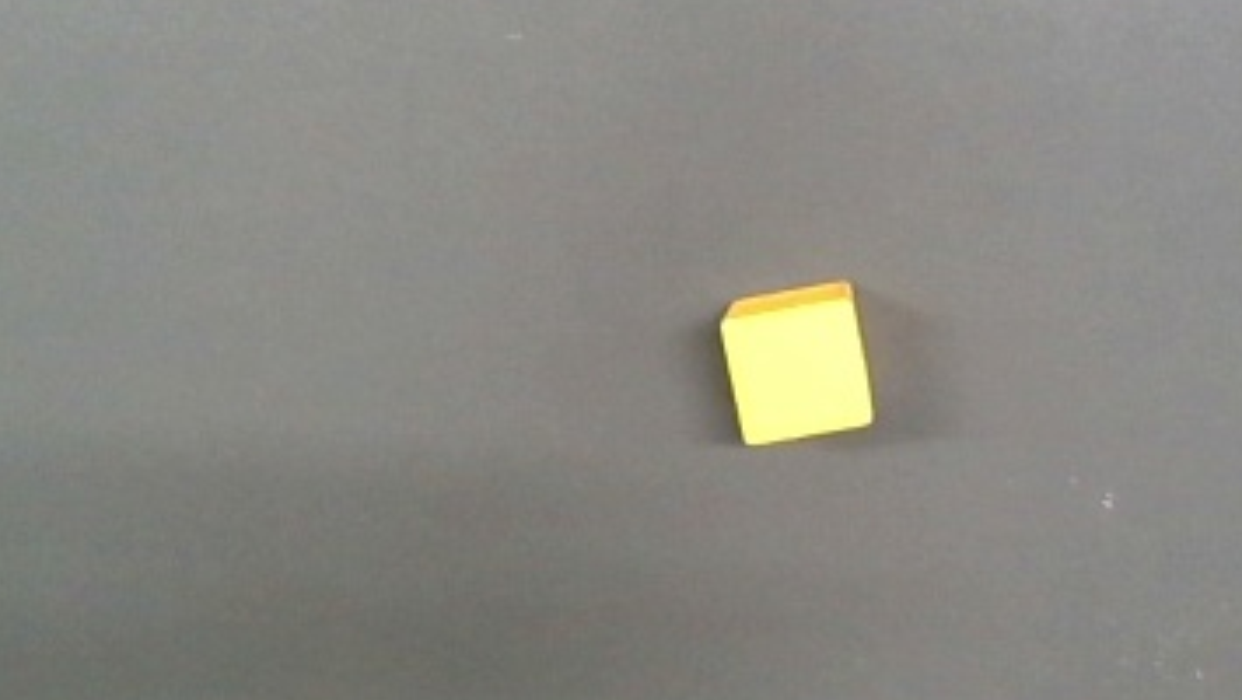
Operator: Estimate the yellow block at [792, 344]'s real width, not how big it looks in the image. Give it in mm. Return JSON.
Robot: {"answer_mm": 51}
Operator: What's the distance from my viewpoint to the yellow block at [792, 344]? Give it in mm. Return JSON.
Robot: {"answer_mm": 511}
